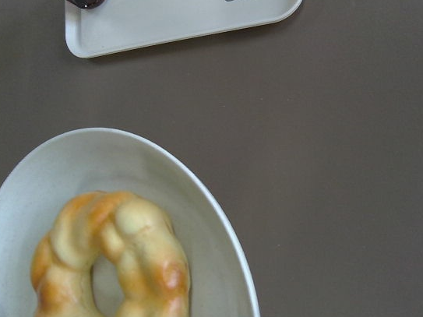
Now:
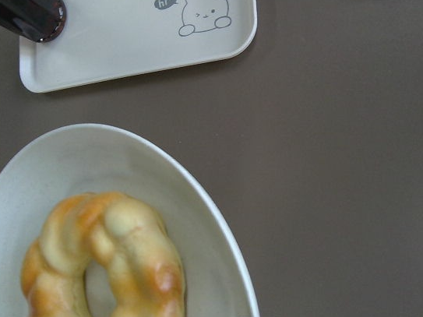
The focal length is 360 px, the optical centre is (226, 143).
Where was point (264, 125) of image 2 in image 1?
[310, 89]
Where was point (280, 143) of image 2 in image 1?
[326, 108]
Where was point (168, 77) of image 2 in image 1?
[213, 42]
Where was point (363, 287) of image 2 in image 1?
[407, 250]
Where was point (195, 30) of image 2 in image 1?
out of view
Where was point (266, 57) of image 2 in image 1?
[313, 21]
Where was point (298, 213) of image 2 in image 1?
[343, 177]
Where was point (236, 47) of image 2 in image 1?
[283, 11]
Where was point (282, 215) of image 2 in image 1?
[326, 179]
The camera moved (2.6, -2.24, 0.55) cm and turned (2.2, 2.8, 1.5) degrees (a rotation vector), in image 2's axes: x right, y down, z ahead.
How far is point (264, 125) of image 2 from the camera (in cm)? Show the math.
Same point in image 1: (310, 89)
Lens distortion: small
Corrected for the turn = (310, 89) rotated by (-2.2, -2.8, -1.5) degrees = (290, 102)
Disparity in x = 290 - 264 = 26 px
Pixels from centre = 290 - 226 = 64 px
Depth = (focal length · move right - pixels from centre · move ahead) / disparity = (360 · 2.6 - 64 · 0.55) / 26 = (936 - 35.2) / 26 = 900.8 / 26 = 34.6 cm
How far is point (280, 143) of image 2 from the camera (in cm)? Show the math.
Same point in image 1: (326, 108)
Lens distortion: small
Corrected for the turn = (326, 108) rotated by (-2.2, -2.8, -1.5) degrees = (306, 120)
Disparity in x = 306 - 280 = 26 px
Pixels from centre = 306 - 226 = 80 px
Depth = (focal length · move right - pixels from centre · move ahead) / disparity = (360 · 2.6 - 80 · 0.55) / 26 = (936 - 44) / 26 = 892 / 26 = 34.3 cm
